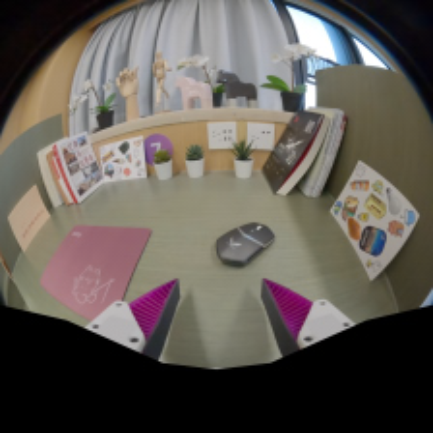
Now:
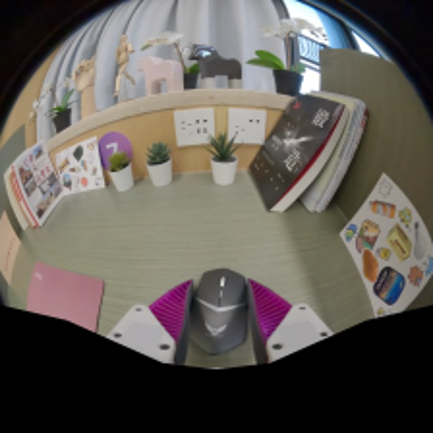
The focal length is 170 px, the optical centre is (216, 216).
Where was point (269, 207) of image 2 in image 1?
[275, 191]
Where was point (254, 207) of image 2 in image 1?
[264, 192]
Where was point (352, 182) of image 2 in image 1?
[340, 174]
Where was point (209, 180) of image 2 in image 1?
[232, 175]
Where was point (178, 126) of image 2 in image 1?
[210, 134]
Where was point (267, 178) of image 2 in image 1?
[274, 173]
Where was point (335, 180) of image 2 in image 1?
[324, 171]
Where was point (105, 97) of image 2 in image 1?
[142, 105]
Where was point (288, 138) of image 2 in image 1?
[290, 143]
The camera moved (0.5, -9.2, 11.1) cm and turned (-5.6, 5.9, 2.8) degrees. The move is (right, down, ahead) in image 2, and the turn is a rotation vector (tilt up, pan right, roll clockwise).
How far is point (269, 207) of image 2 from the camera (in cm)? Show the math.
Same point in image 1: (275, 191)
Lens distortion: small
With the camera's turn undone = (275, 191) rotated by (5.6, -5.9, -2.8) degrees = (255, 172)
Parallax in y = 172 − 207 = -35 px
Pixels from centre = 172 − 216 = -44 px
Depth = (focal length × move down − pixels from centre × move ahead) ÷ parallax = (170 × (-9.2) − (-44) × 11.1) ÷ (-35) = (-1564 − (-488.4)) ÷ (-35) = -1075.6 ÷ (-35) = 30.7 cm
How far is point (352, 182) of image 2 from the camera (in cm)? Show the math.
Same point in image 1: (340, 174)
Lens distortion: too large to triangulate
Depth ≈ 25.6 cm
